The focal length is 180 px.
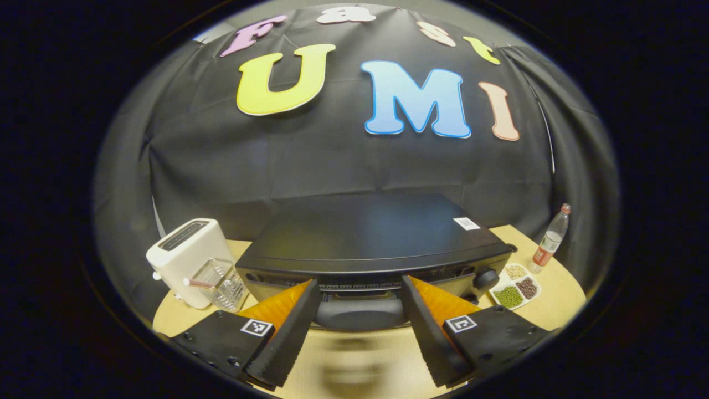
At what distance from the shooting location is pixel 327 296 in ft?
0.492

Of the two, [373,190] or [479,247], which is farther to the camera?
[373,190]

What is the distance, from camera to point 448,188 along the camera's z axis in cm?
51.2

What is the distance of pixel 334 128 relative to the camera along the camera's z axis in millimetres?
442

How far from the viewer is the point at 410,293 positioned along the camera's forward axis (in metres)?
0.113

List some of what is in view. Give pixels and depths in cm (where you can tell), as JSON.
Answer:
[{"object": "table", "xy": [554, 288]}, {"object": "oven", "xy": [371, 244], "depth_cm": 19.8}]

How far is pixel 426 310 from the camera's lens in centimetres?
8.4

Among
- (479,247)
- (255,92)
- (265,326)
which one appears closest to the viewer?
(265,326)

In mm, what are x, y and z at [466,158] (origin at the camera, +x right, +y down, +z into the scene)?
(362, -168, 480)

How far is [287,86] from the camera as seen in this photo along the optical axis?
0.389 metres

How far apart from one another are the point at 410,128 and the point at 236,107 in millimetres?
544

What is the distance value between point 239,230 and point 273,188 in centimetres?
23.1

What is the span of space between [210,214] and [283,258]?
0.550 meters

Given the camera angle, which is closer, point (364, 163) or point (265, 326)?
point (265, 326)

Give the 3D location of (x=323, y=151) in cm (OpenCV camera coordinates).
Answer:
(-8.8, -16.4, 46.0)

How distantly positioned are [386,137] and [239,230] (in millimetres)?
592

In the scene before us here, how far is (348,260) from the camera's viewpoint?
0.169 m

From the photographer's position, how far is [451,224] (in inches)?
9.04
